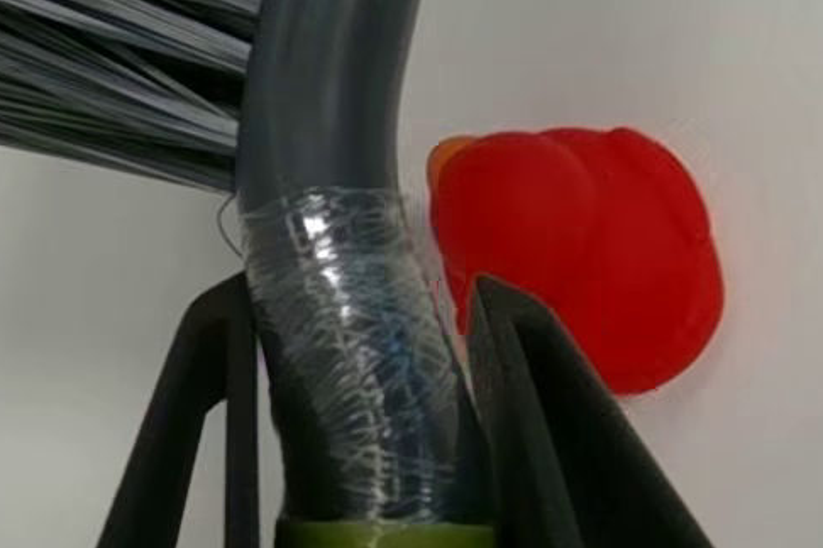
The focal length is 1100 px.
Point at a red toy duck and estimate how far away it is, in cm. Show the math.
Pixel: (566, 207)
Endpoints: (447, 270), (716, 253)
Size in pixels = sqrt((716 - 447)**2 + (270 - 253)**2) = 270 px
Actual size ~ 4.4 cm
Depth = focal length * actual size / size in pixels = 1100 * 4.4 / 270 = 17.9 cm
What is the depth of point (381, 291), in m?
0.095
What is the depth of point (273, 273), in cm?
9.7
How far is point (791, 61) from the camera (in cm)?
19.6
